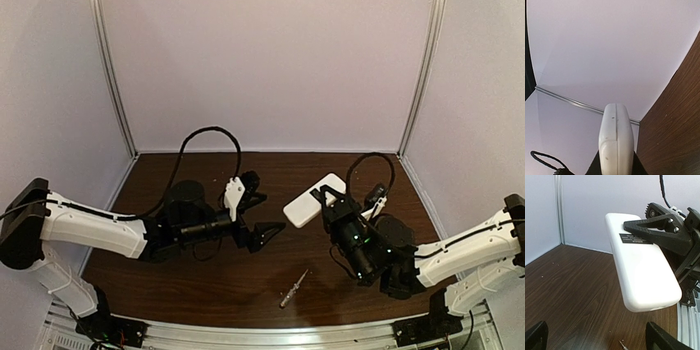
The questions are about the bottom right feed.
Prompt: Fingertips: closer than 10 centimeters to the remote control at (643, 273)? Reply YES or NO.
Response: YES.

